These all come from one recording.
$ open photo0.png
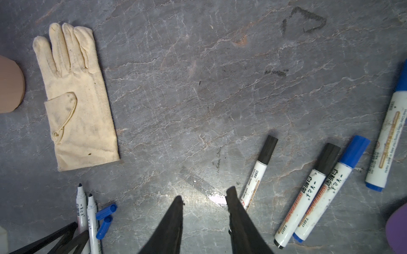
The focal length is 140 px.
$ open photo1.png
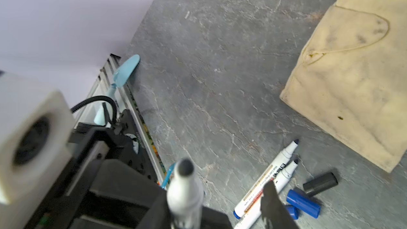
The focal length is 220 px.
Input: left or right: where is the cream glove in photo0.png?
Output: Left
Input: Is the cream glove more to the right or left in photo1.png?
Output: Right
